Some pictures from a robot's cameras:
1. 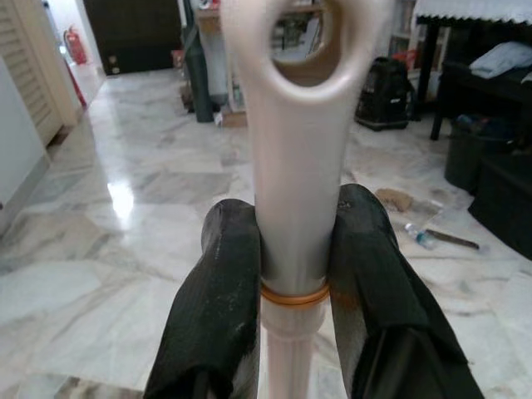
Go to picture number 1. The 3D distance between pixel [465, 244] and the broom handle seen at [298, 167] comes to 1.364 metres.
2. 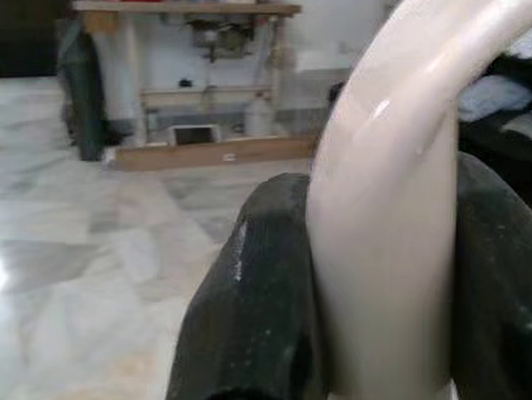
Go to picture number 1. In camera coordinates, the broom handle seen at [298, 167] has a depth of 0.070 metres.
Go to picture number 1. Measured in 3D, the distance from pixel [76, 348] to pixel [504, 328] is 1.190 metres.
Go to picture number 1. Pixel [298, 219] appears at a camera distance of 0.078 metres.
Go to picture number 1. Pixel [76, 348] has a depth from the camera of 0.945 metres.
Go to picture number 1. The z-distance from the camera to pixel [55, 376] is 0.885 metres.
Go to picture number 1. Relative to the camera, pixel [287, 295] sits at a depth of 0.090 metres.
